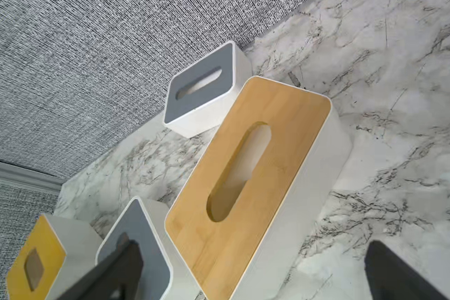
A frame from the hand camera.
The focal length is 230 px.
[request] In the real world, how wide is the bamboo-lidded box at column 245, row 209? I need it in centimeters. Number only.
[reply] 15.5
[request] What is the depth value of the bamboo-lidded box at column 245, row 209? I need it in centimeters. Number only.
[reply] 23.6
